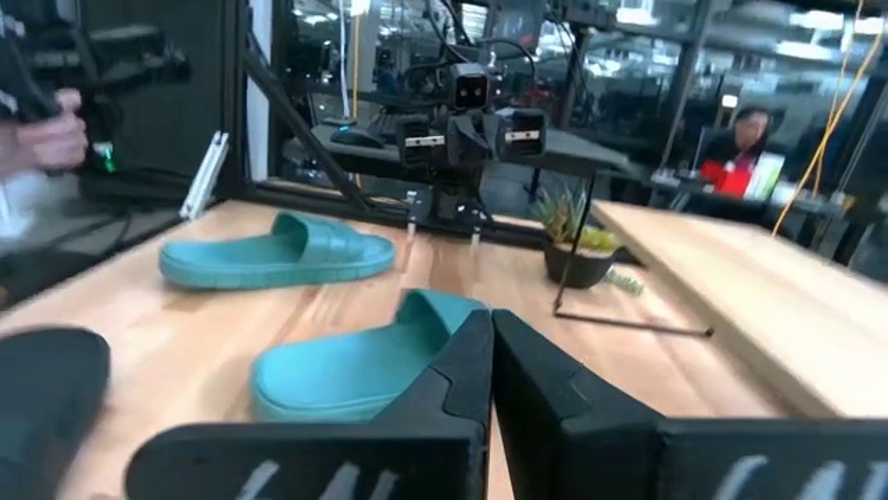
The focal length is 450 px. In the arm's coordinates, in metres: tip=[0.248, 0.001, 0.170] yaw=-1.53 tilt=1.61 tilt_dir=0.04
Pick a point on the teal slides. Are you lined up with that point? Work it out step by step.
Teal slides: at (361, 363)
Going straight down, the gripper lands: below the picture
Offset right in the picture ≈ -0.052 m
Offset up in the picture ≈ 0.203 m
Picture right, in the arm's axes = (cos(yaw), sin(yaw)) = (cos(-1.53), sin(-1.53)) = (0.041, -0.999)
Picture up, in the arm's axes = (-sin(yaw), cos(yaw)) = (0.999, 0.041)
Move = offset right · picture right + offset up · picture up = -0.052 · (0.041, -0.999) + 0.203 · (0.999, 0.041) = (0.201, 0.060) m
Goal = tip + move = (0.248, 0.001) + (0.201, 0.060) = (0.449, 0.061) m
Length of the move = √(0.201² + 0.060²) = 0.210 m
Lined up (within 0.02 m)? 0.210 ≥ 0.02, so no
